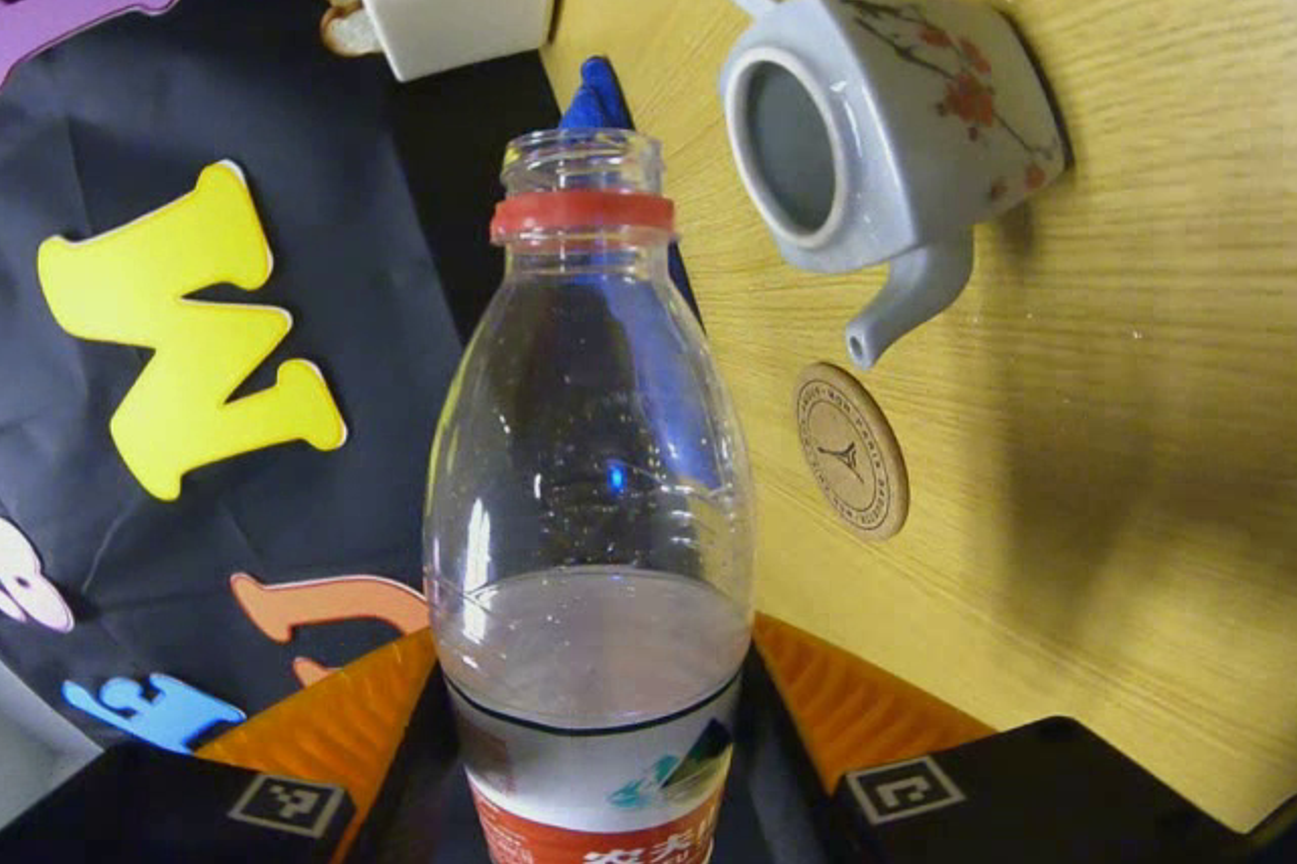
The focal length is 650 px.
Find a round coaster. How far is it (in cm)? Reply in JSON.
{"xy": [850, 446], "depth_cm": 31.5}
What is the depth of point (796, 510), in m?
0.436
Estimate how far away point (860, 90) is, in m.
0.115
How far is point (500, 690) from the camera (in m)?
0.093
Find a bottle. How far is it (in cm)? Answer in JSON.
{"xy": [589, 506], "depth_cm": 9.2}
